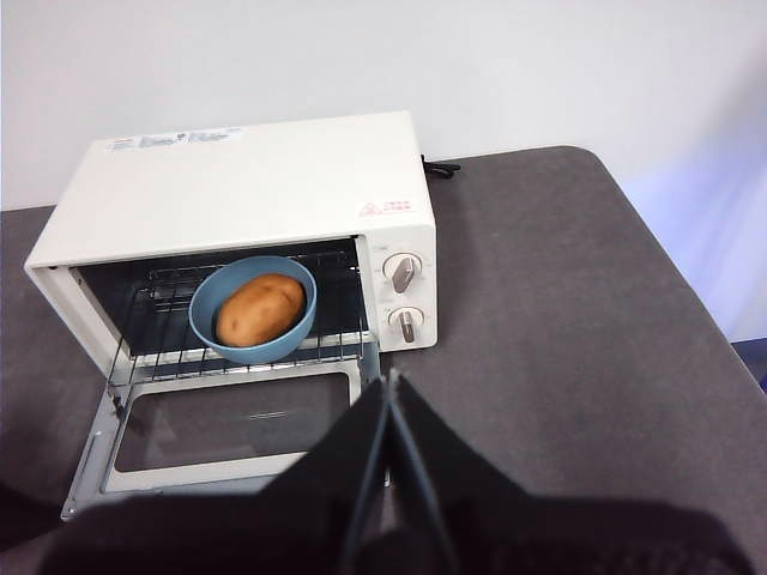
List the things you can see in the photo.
Toaster oven, bowl, potato, wire rack, power cord, table, gripper
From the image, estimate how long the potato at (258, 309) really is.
9.1 cm.
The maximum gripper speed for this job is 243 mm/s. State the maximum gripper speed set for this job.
The maximum gripper speed is 243 mm/s.
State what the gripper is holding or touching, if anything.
The gripper does not appear to be holding anything.
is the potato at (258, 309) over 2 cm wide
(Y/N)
Y.
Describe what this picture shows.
A white toaster oven with its door open sits on a dark gray table, with a potato in a blue bowl on its rack and a black gripper in the foreground.
